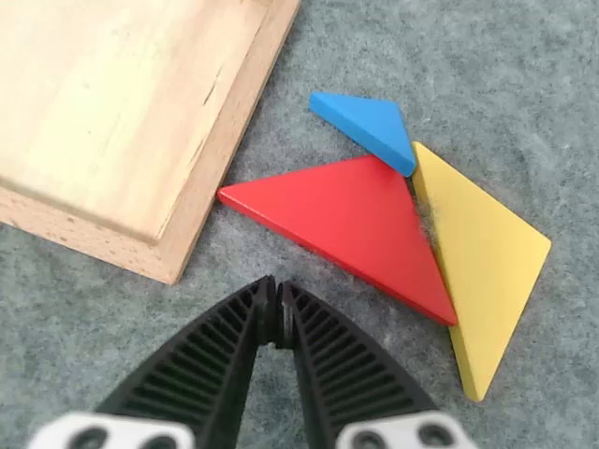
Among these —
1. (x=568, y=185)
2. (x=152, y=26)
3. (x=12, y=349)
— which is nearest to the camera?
(x=12, y=349)

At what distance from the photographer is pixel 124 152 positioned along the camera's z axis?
14.3 centimetres

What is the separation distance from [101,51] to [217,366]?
0.119 meters

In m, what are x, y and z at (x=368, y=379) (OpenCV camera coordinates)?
(0.013, 0.033, 0.089)

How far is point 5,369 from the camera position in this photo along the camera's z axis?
0.415 feet

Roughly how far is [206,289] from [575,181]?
16.2 cm

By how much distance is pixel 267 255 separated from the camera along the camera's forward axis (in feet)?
0.493

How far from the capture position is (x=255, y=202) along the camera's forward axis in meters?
0.143

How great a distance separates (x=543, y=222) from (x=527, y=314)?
0.131 ft

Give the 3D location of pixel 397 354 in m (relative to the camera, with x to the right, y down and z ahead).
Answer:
(0.032, 0.047, 0.154)

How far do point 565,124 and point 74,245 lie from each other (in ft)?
0.665

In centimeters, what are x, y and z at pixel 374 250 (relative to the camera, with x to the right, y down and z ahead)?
(2.3, 0.9, 14.9)

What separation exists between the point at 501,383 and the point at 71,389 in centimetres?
15.0

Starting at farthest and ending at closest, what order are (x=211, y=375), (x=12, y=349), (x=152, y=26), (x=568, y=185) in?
(x=568, y=185), (x=152, y=26), (x=12, y=349), (x=211, y=375)

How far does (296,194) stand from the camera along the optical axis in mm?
148

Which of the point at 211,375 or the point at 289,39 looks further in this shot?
the point at 289,39

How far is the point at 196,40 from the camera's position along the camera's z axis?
0.514 ft

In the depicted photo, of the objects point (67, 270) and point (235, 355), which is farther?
point (67, 270)

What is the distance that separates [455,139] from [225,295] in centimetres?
11.2

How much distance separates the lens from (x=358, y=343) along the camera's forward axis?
0.100 meters

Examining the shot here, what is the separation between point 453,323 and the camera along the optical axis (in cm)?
15.0

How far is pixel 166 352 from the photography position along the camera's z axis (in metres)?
0.092

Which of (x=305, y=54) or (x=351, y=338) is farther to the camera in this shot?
(x=305, y=54)
